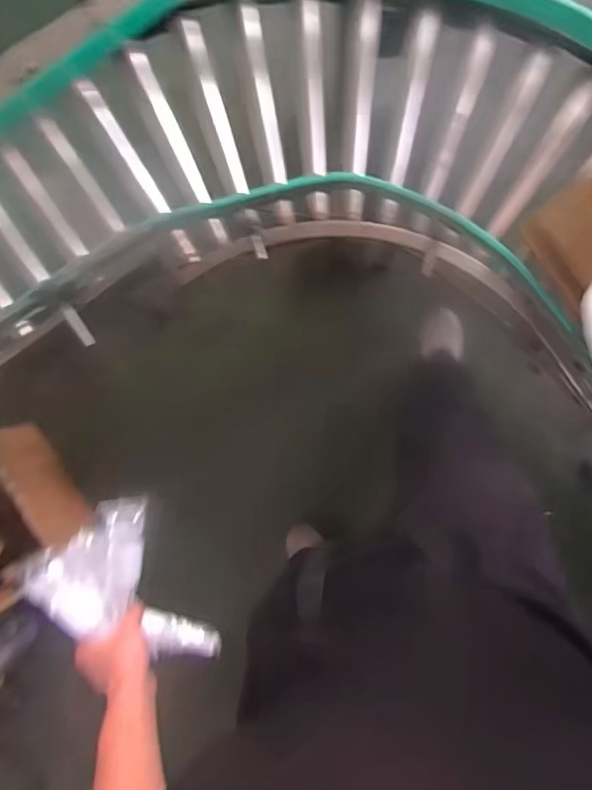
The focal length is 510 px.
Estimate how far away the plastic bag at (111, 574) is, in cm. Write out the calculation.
Edges: (119, 497), (203, 657)
Real size: about 23.0 cm
Size in the image = sqrt((203 - 119)^2 + (657 - 497)^2) = 181 px
Depth = focal length * real size / size in the image = 510 * 23.0 / 181 = 64.8 cm
